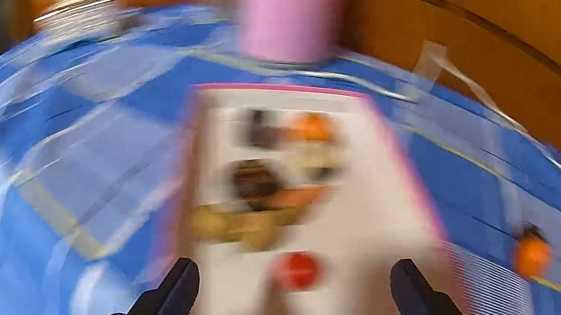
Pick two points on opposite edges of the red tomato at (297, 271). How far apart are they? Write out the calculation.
Actual size ~ 2.4 cm
Endpoints: (297, 251), (297, 290)
Size in the image = 290 - 251 = 39 px
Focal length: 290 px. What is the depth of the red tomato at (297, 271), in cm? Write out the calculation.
Distance = focal length * actual size / size in the image = 290 * 2.4 / 39 = 17.8 cm
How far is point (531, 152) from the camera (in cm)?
38.3
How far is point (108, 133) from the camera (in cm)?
26.7
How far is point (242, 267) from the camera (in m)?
0.189
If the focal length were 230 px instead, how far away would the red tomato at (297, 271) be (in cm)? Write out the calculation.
Distance = focal length * actual size / size in the image = 230 * 2.4 / 39 = 14.2 cm
